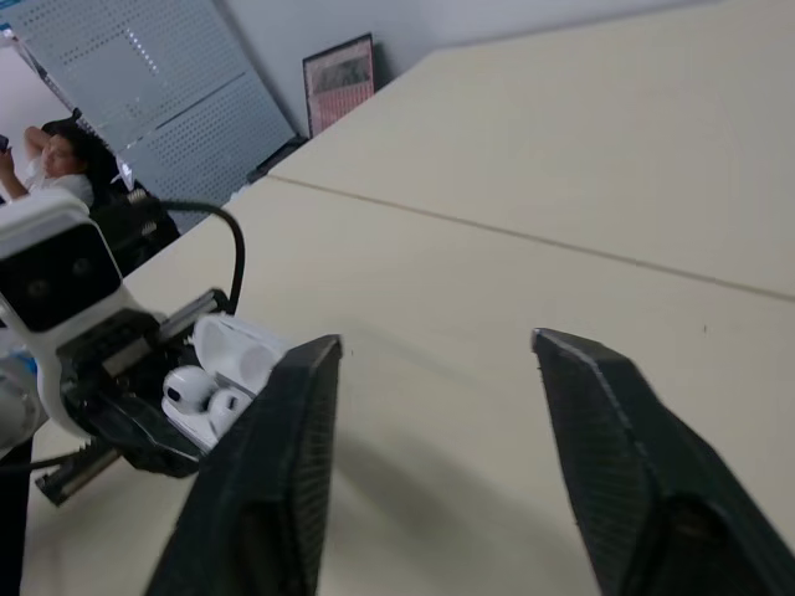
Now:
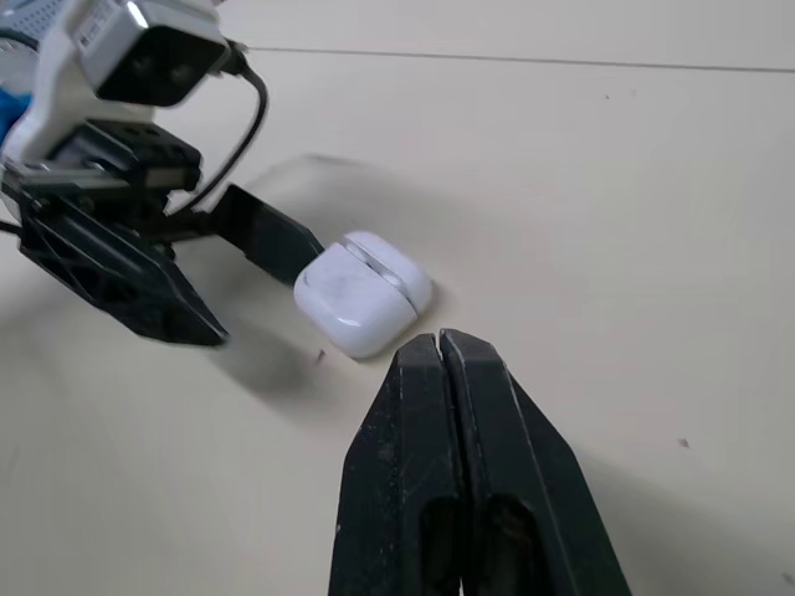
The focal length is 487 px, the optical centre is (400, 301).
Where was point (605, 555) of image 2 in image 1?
on the gripper
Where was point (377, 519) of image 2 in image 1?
on the gripper
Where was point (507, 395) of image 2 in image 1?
on the gripper
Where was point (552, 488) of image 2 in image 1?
on the gripper
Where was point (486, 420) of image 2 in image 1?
on the gripper
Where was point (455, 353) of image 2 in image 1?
on the gripper
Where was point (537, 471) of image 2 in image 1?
on the gripper
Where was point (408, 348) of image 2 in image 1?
on the gripper
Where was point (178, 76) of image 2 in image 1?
moved
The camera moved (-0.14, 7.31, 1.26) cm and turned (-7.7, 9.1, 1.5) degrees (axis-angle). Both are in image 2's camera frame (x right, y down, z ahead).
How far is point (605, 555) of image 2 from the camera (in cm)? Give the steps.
In image 1: it moves with the camera, so can't triangulate
Depth by eye ≈ 5.5 cm
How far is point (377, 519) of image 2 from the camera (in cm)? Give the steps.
In image 1: it moves with the camera, so can't triangulate
Depth by eye ≈ 5.8 cm
